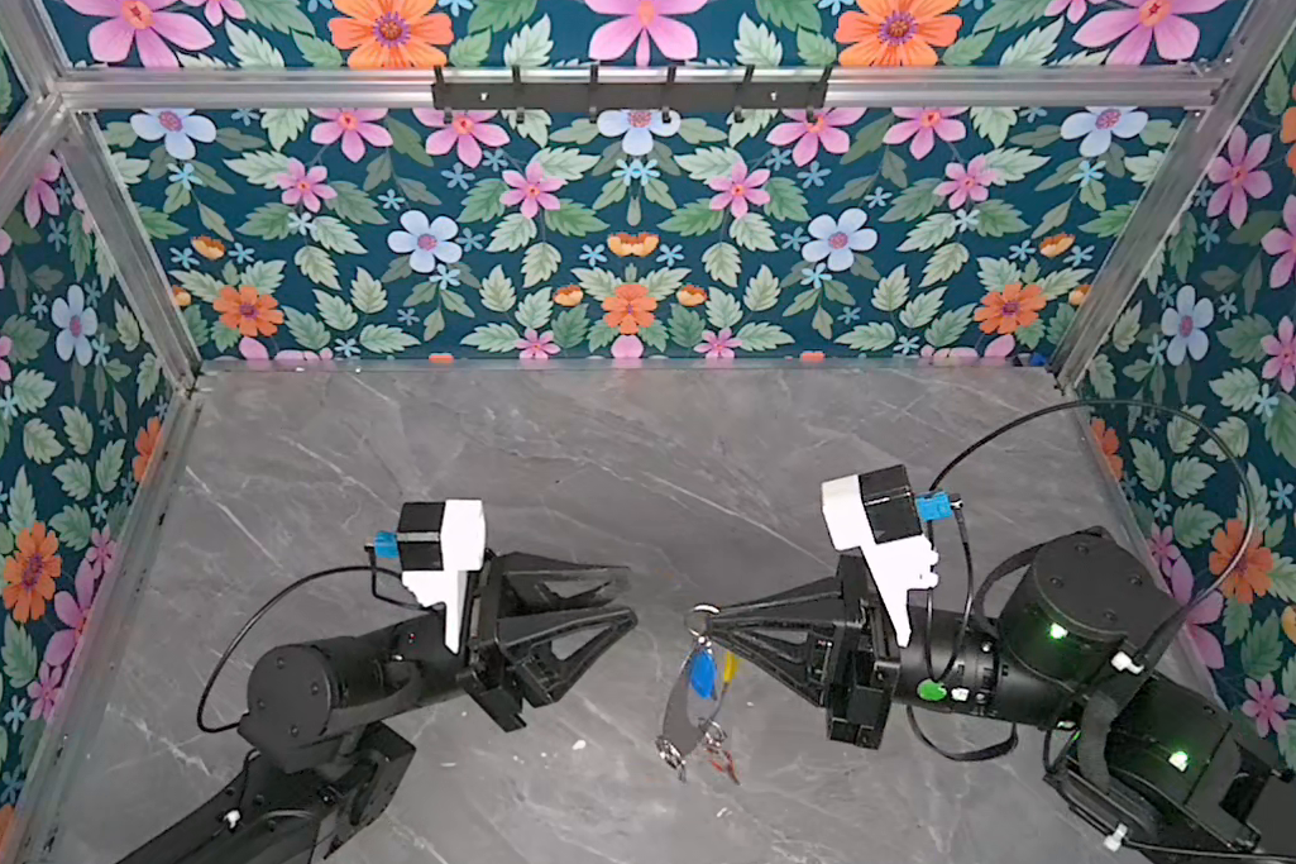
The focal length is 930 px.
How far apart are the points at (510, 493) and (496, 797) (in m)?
0.357
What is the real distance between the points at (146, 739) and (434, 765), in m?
0.290
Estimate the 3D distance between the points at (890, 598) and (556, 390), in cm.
75.3
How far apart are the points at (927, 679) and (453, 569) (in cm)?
26.9
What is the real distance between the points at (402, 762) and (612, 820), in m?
0.332
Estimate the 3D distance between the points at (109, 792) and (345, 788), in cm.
46.7
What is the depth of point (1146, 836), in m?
0.459
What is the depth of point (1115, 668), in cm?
43.6
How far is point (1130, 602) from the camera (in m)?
0.445
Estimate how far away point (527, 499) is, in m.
1.099
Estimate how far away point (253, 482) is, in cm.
111.3
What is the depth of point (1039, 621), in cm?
45.5
